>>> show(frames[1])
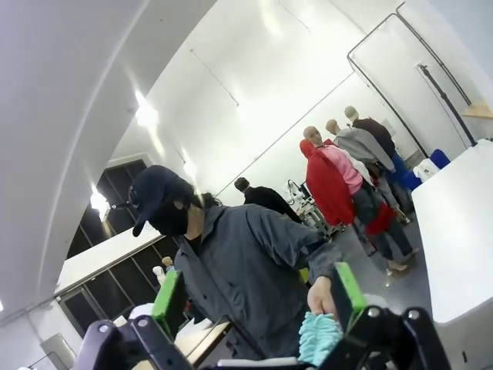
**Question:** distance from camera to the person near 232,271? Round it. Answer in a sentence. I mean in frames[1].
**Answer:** The distance from the camera to the person near 232,271 is 0.8 metres.

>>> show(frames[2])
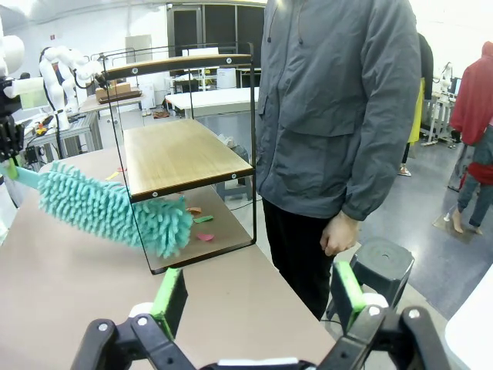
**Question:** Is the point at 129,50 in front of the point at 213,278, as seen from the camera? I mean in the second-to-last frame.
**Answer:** No.

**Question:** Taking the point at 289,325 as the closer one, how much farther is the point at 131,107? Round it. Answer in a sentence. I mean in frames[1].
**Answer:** Behind the point at 289,325, at a greater camera distance, sits the point at 131,107, by 1.3 metres.

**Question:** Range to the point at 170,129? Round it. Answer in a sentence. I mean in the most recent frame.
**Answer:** The camera is separated from the point at 170,129 by 0.7 metres.

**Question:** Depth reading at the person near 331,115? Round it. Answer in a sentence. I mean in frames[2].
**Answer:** The camera is separated from the person near 331,115 by 0.5 metres.

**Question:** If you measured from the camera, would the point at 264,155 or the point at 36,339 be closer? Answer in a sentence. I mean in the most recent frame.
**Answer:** Of the point at 264,155 and the point at 36,339, the camera is closer to the point at 36,339.

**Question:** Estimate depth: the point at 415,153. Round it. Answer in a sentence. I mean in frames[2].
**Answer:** Relative to the camera, the point at 415,153 sits at a depth of 3.1 metres.

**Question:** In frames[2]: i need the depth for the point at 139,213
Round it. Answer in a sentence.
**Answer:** The z-distance from the camera to the point at 139,213 is 0.4 metres.

